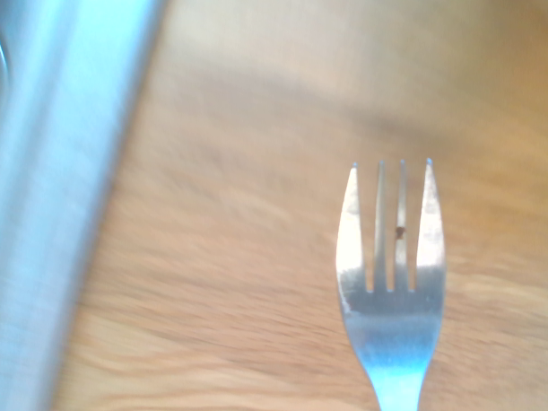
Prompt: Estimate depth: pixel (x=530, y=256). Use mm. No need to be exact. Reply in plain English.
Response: Pixel (x=530, y=256) is at a depth of 221 mm.

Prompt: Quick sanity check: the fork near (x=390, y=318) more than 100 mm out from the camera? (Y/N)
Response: Y

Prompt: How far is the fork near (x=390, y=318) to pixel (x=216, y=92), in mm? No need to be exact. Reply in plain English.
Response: The Euclidean distance from the fork near (x=390, y=318) to pixel (x=216, y=92) measures 112 mm.

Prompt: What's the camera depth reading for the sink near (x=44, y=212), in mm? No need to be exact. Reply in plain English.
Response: The z-distance from the camera to the sink near (x=44, y=212) is 207 mm.

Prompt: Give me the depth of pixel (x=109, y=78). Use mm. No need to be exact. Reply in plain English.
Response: Pixel (x=109, y=78) appears at a camera distance of 205 mm.

